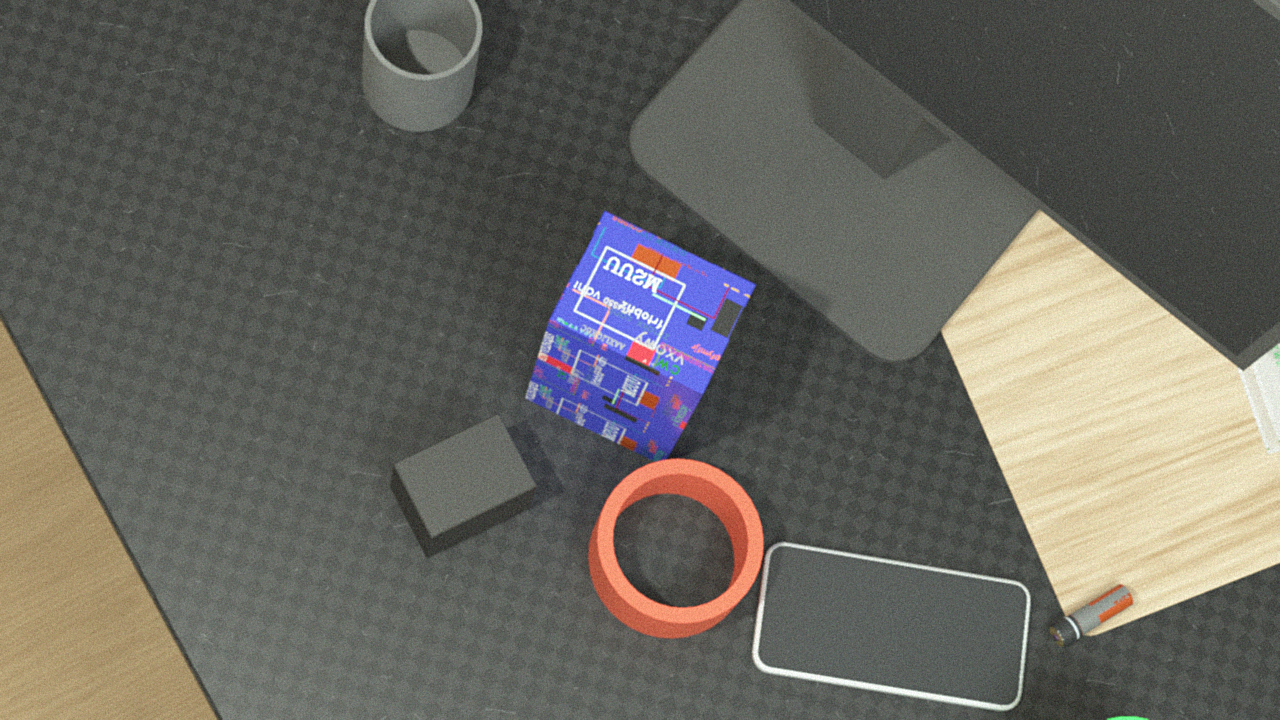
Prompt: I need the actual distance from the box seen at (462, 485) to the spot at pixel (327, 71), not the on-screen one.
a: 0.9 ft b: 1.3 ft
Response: a

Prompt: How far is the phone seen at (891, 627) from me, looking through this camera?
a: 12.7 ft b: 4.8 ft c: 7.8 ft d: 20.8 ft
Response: b

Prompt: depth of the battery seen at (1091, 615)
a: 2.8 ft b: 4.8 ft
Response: b

